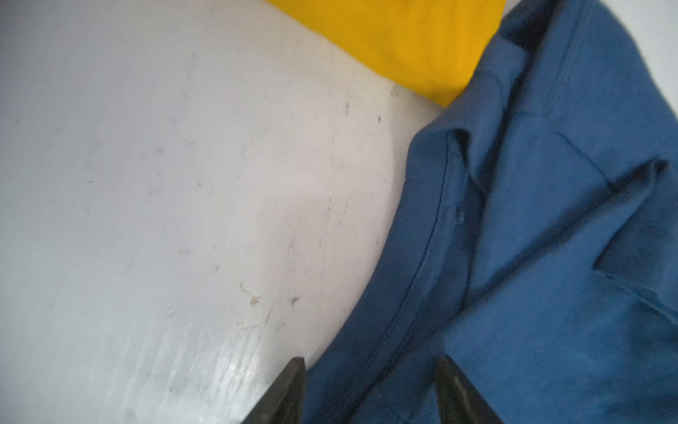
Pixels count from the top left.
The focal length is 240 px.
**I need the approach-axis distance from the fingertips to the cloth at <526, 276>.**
0.8 inches ahead.

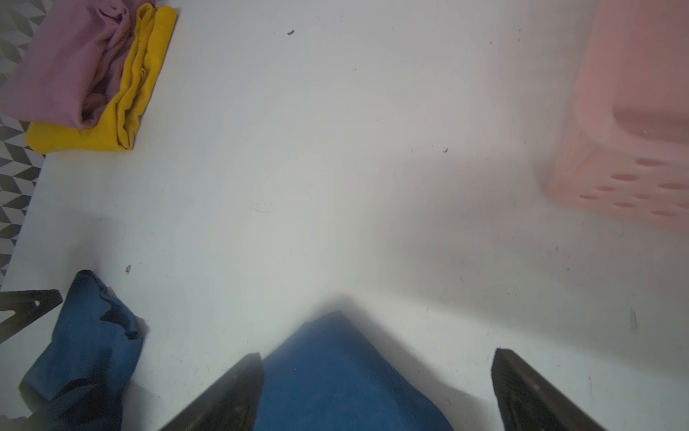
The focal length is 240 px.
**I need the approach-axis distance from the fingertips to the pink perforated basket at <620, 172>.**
1.5 inches ahead.

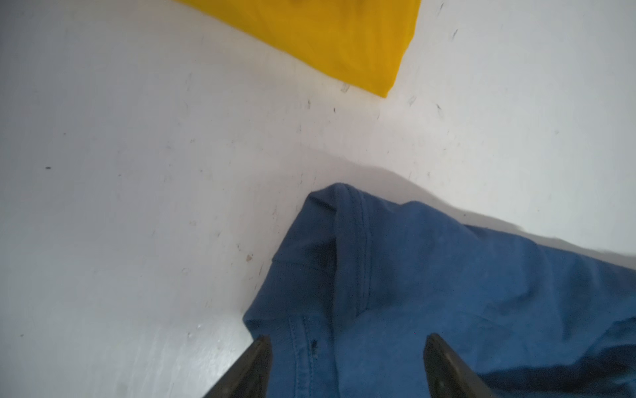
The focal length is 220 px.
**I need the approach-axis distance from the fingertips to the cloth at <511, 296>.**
1.8 inches ahead.

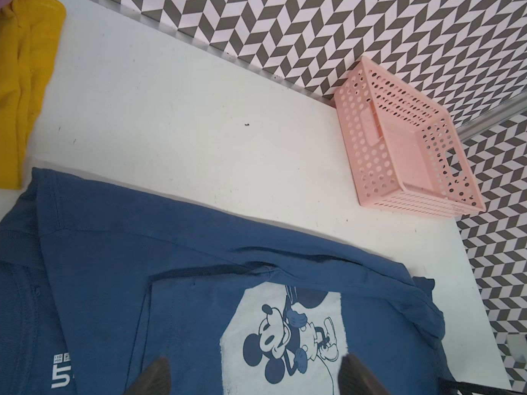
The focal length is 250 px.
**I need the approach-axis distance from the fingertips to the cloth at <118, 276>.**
4.9 inches ahead.

